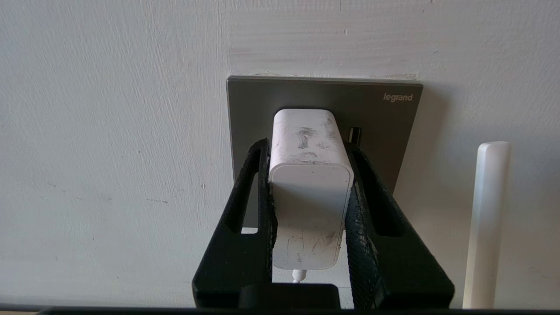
(1) For the log: distance between the spot at [60, 171] and the spot at [302, 101], in m?
Solution: 0.149 m
(2) Range to the spot at [302, 101], in m?
Solution: 0.132 m
(3) the depth at the spot at [276, 290], in m?
Solution: 0.063 m
(4) am i right that the spot at [60, 171] is further from camera than the spot at [253, 26]
Yes or no?
Solution: yes
